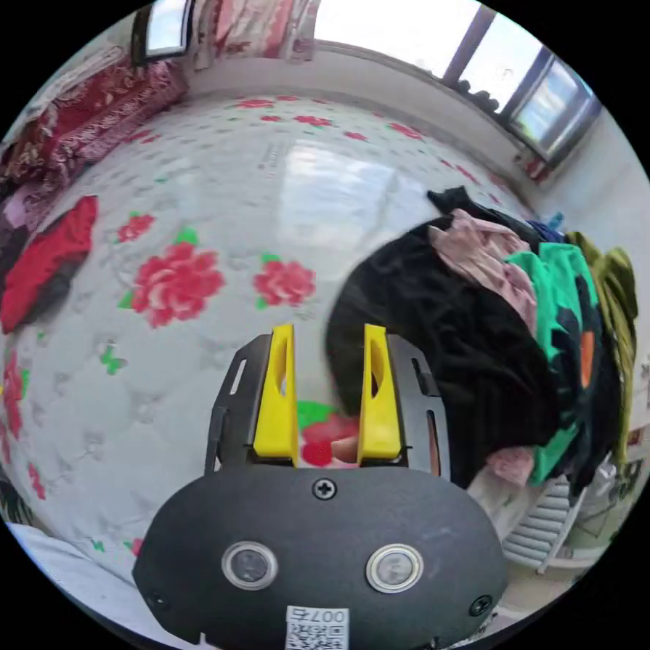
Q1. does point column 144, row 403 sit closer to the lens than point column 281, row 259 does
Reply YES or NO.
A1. YES

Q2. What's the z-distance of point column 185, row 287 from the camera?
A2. Roughly 23.2 cm.

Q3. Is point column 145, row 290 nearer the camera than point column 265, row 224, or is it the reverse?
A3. Closer: point column 145, row 290

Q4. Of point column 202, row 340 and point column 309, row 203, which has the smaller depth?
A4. Point column 202, row 340 is in front.

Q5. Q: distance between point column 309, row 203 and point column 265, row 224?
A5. The distance is about 9.5 cm.

